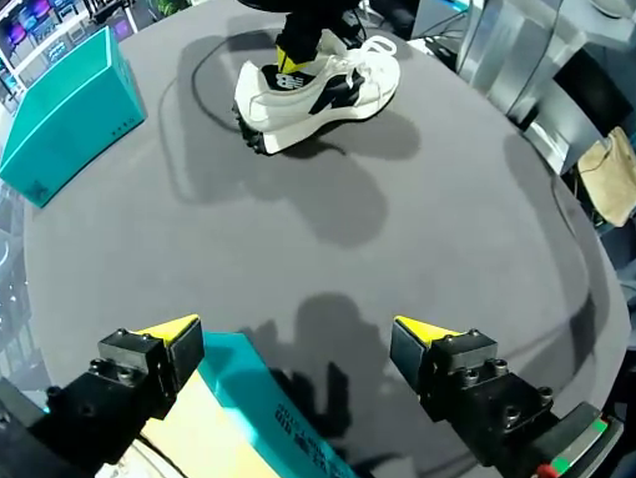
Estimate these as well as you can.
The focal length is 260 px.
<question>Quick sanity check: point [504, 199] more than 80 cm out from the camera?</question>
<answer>No.</answer>
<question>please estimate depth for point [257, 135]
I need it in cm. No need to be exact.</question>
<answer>32 cm.</answer>
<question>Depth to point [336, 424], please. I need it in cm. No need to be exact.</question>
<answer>23 cm.</answer>
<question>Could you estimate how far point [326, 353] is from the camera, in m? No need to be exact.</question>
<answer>0.26 m.</answer>
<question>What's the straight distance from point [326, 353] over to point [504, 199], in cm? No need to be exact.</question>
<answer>34 cm.</answer>
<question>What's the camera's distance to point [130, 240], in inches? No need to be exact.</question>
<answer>12 in.</answer>
